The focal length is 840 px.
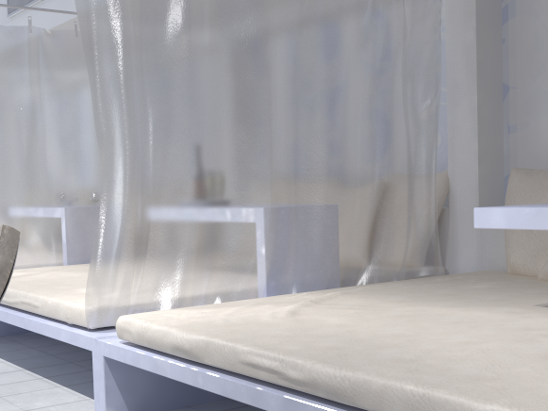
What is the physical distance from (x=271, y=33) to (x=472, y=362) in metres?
1.91

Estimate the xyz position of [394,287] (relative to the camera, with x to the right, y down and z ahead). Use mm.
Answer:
(498, 340, 3424)

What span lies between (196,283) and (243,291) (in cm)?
24

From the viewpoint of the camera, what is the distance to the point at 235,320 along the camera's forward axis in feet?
8.80

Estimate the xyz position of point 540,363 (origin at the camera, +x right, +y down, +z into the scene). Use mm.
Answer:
(616, 365, 1903)

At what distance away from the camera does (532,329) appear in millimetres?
2294

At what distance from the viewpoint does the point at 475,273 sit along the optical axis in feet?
12.9

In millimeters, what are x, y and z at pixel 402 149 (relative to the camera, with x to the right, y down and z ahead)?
(602, -262, 3920)

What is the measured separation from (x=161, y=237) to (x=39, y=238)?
222cm

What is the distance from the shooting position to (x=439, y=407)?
170cm

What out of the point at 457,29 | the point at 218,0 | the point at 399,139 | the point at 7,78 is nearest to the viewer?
the point at 218,0

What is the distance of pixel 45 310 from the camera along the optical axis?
139 inches

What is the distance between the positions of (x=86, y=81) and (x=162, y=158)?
7.79ft

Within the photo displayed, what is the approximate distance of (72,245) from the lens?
5301 mm

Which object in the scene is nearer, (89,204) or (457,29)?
(457,29)

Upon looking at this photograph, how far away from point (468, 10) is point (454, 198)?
94 cm

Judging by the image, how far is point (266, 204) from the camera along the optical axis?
3449 millimetres

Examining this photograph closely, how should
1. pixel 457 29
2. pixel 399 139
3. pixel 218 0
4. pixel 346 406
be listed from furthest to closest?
pixel 457 29, pixel 399 139, pixel 218 0, pixel 346 406

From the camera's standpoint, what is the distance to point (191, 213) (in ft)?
10.7

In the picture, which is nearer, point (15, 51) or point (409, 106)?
point (409, 106)

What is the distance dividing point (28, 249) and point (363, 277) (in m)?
2.34

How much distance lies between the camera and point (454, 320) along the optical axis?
100.0 inches

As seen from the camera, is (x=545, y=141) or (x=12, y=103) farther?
(x=12, y=103)
